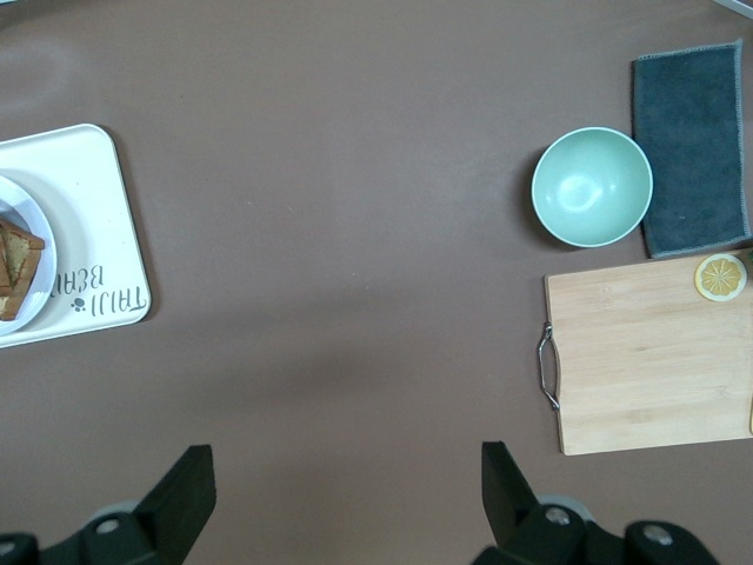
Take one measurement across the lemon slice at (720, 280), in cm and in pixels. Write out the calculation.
Real span ≈ 5.8 cm
Edge pixels: (720, 253), (720, 300)
Span in pixels = 300 - 253 = 47 px
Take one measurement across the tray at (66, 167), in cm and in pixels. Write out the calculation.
Real span ≈ 26.7 cm
Edge pixels: (40, 133), (77, 332)
Span in pixels = √((77 - 40)² + (332 - 133)²) = 202 px
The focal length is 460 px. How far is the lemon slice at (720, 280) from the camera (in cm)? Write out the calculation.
Distance from the camera = focal length · real span / span in pixels = 460 · 5.8 / 47 = 56.8 cm
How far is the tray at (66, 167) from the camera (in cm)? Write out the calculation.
Distance from the camera = focal length · real span / span in pixels = 460 · 26.7 / 202 = 60.8 cm
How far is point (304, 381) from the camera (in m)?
0.61
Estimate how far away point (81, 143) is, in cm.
59.1
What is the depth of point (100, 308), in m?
0.61
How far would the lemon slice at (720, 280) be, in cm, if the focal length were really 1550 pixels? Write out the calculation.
Distance from the camera = focal length · real span / span in pixels = 1550 · 5.8 / 47 = 191.3 cm
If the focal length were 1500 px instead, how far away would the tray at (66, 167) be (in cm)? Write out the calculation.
Distance from the camera = focal length · real span / span in pixels = 1500 · 26.7 / 202 = 198.3 cm
